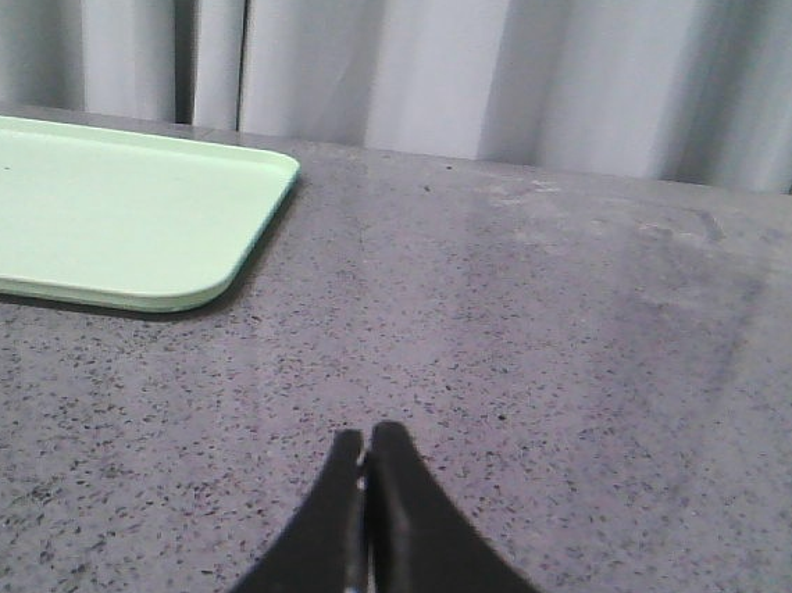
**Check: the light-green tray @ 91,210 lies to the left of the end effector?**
yes

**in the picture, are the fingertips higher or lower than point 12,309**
lower

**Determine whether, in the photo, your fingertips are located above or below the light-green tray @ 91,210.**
below

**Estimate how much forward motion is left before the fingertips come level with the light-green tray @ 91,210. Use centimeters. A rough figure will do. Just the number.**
31

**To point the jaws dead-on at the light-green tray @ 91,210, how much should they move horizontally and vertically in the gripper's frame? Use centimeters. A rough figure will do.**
left by 17, down by 3

